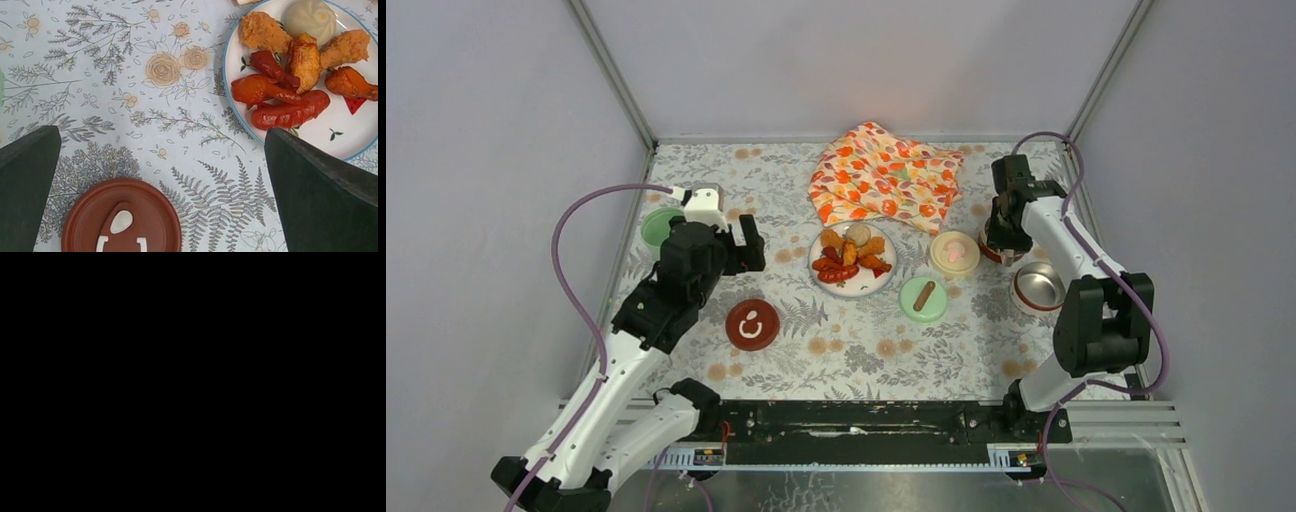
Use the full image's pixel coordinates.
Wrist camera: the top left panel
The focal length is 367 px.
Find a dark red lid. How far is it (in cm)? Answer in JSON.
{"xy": [121, 230], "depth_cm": 34.5}
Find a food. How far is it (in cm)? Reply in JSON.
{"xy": [303, 60], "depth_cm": 40.5}
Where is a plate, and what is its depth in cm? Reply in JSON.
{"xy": [359, 134], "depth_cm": 41.4}
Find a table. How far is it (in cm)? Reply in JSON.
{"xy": [146, 6], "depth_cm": 43.9}
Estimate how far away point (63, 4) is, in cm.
42.5
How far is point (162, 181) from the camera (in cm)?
38.3
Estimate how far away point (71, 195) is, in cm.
36.7
